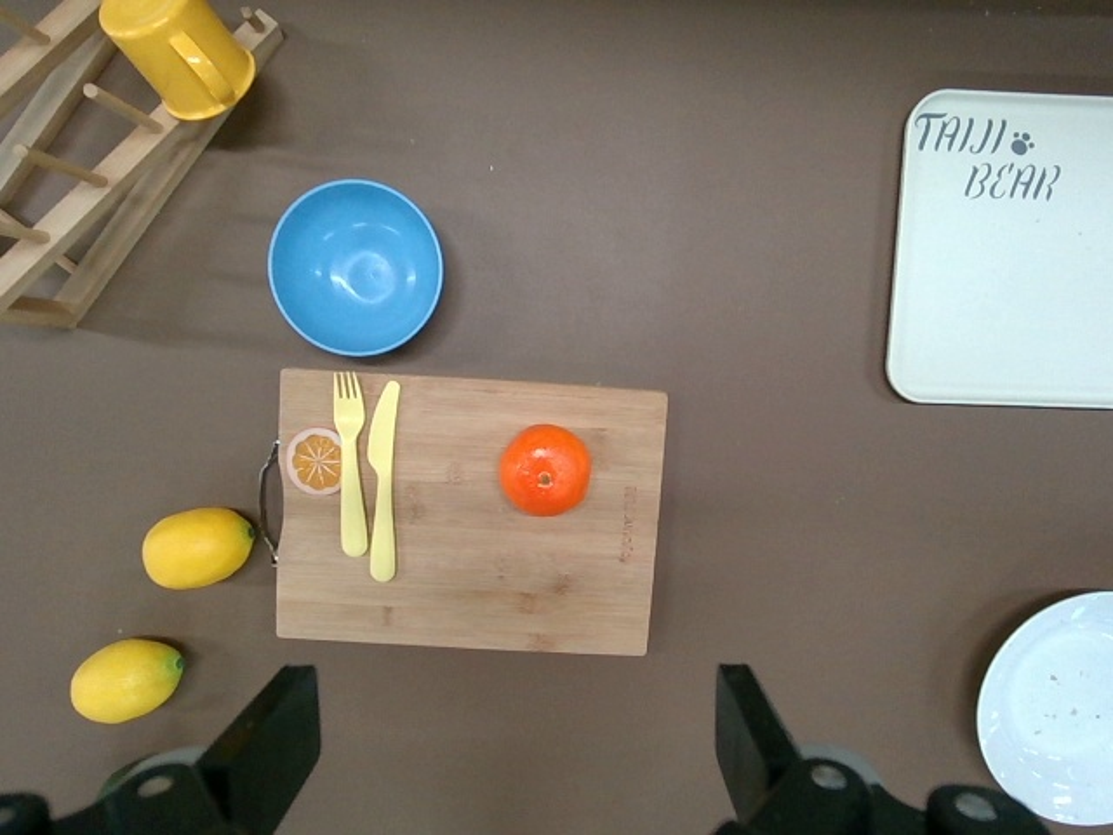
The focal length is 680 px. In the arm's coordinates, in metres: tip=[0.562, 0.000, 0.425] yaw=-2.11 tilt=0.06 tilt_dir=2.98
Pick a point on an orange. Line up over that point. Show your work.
Orange: at (546, 461)
Going straight down, the gripper lands at: (539, 438)
Offset right in the picture ≈ 0.005 m
Offset up in the picture ≈ -0.017 m
Picture right, in the arm's axes = (cos(yaw), sin(yaw)) = (cos(-2.11), sin(-2.11)) = (-0.513, -0.858)
Picture up, in the arm's axes = (-sin(yaw), cos(yaw)) = (0.858, -0.513)
Move = offset right · picture right + offset up · picture up = 0.005 · (-0.513, -0.858) + (-0.017) · (0.858, -0.513) = (-0.017, 0.004) m
New position = tip + move = (0.562, 0.000) + (-0.017, 0.004) = (0.545, 0.004) m
Length of the move = √((-0.017)² + 0.004²) = 0.017 m
Lined up already (within 0.02 m)? 0.017 < 0.02, so yes
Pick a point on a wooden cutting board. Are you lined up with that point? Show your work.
Wooden cutting board: at (493, 578)
Going straight down, the gripper lands at: (539, 438)
Offset right in the picture ≈ -0.044 m
Offset up in the picture ≈ -0.130 m
Picture right, in the arm's axes = (cos(yaw), sin(yaw)) = (cos(-2.11), sin(-2.11)) = (-0.513, -0.858)
Picture up, in the arm's axes = (-sin(yaw), cos(yaw)) = (0.858, -0.513)
Move = offset right · picture right + offset up · picture up = -0.044 · (-0.513, -0.858) + (-0.130) · (0.858, -0.513) = (-0.089, 0.104) m
New position = tip + move = (0.562, 0.000) + (-0.089, 0.104) = (0.473, 0.104) m
Length of the move = √((-0.089)² + 0.104²) = 0.137 m
Lined up (within 0.02 m)? 0.137 ≥ 0.02, so no
